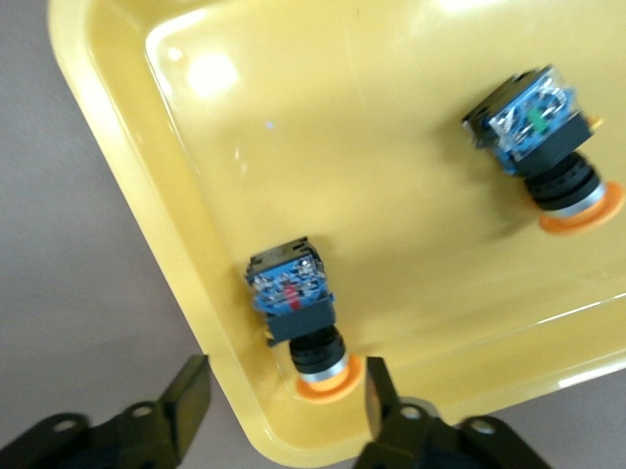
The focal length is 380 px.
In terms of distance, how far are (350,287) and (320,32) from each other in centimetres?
13.0

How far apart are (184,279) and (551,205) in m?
0.179

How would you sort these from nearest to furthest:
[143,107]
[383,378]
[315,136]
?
[383,378] < [143,107] < [315,136]

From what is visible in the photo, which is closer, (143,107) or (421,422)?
(421,422)

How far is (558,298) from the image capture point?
22.7 centimetres

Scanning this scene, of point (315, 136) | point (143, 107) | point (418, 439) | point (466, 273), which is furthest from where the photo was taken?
point (466, 273)

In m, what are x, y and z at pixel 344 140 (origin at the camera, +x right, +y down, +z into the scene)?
(0.015, -0.048, 0.188)

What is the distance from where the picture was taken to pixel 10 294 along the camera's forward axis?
0.199m

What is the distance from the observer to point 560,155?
0.167 metres

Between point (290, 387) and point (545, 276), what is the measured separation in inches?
6.52

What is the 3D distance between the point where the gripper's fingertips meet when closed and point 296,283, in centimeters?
4.0

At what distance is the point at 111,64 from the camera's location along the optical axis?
15.0 centimetres

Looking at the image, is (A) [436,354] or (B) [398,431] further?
(A) [436,354]

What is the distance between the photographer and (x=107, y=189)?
18.7cm

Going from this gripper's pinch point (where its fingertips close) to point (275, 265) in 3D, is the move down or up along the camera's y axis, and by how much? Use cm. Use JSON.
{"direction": "up", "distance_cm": 4.6}

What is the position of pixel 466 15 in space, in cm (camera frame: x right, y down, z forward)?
(7.0, -10.3, 17.5)

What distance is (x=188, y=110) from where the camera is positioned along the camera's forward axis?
0.179 meters

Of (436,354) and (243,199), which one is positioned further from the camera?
(436,354)

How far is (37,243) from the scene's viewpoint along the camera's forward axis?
192 mm

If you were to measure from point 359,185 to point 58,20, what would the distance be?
0.141m

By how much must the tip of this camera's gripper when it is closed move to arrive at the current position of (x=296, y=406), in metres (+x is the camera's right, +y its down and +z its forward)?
(0.000, 0.043, 0.062)

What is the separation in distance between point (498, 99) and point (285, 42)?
0.334ft

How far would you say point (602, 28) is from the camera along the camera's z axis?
18.2cm

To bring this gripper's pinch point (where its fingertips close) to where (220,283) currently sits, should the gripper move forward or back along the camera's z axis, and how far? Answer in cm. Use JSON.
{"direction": "forward", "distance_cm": 2.8}

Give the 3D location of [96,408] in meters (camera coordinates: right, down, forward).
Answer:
(-0.131, 0.103, 0.224)

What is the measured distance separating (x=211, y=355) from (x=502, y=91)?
0.192 meters

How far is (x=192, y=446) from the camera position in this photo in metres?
0.237
